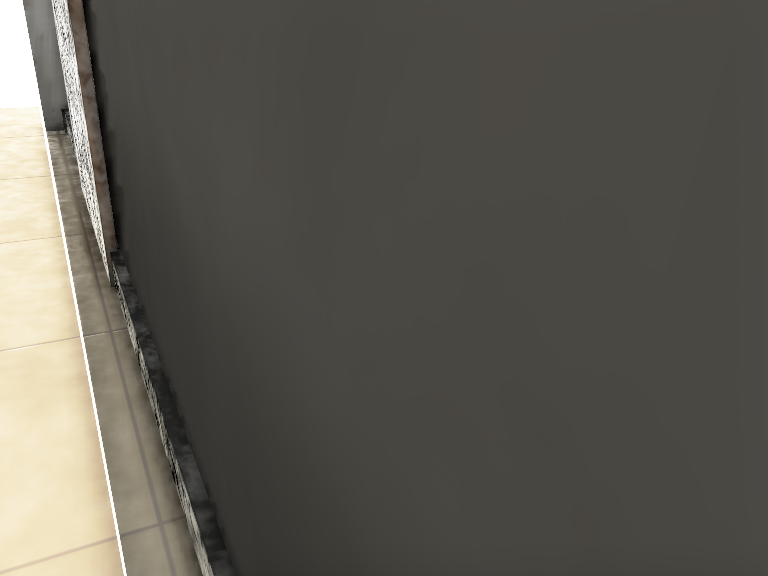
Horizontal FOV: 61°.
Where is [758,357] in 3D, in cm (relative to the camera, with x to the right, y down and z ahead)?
(6.2, 1.2, 10.9)

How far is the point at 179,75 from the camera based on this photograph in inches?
19.71

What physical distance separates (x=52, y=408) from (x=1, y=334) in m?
0.271

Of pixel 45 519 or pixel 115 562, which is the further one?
pixel 45 519

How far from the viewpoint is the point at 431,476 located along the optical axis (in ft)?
0.738

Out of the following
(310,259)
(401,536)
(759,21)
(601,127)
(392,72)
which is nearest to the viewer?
(759,21)

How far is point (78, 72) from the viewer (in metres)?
1.155

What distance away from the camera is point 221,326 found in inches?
20.20

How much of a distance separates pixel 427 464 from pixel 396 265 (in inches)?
2.75

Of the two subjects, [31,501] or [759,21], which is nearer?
[759,21]

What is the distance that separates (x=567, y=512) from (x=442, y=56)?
4.85 inches

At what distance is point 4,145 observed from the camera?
7.264ft

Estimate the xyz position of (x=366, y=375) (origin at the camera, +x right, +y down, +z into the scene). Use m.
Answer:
(-0.007, 0.035, 0.263)

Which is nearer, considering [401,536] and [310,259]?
[401,536]

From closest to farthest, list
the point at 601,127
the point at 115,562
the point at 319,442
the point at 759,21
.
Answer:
the point at 759,21 → the point at 601,127 → the point at 319,442 → the point at 115,562

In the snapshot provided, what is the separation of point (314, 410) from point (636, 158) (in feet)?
0.788

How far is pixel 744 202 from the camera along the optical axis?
106 millimetres

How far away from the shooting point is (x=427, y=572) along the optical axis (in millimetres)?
241

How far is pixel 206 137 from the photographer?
17.79 inches

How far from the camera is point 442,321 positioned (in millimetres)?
201

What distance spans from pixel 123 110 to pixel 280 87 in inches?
26.16

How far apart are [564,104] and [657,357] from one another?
56 millimetres

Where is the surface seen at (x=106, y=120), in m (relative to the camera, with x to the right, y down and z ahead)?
(-0.479, -0.289, 1.125)
